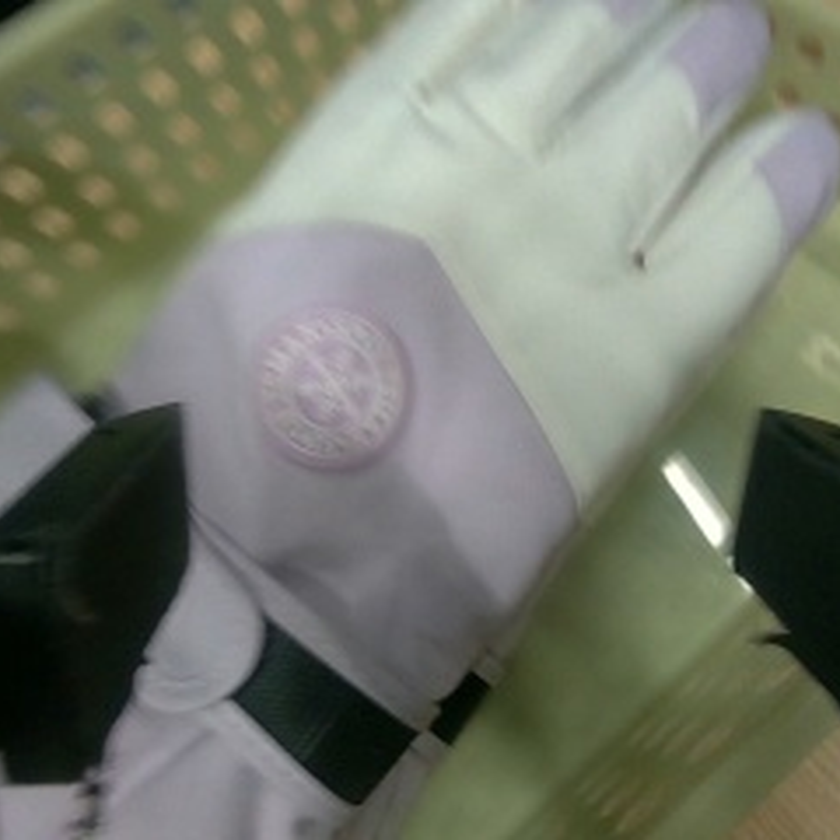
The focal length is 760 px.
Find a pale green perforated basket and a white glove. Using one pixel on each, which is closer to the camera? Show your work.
Pale green perforated basket: at (96, 127), depth ≈ 20.2 cm
White glove: at (467, 299), depth ≈ 14.2 cm
Depths: 14.2 < 20.2
Answer: white glove
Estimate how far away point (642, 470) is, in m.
0.198
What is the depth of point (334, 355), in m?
0.138
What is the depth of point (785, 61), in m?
0.205
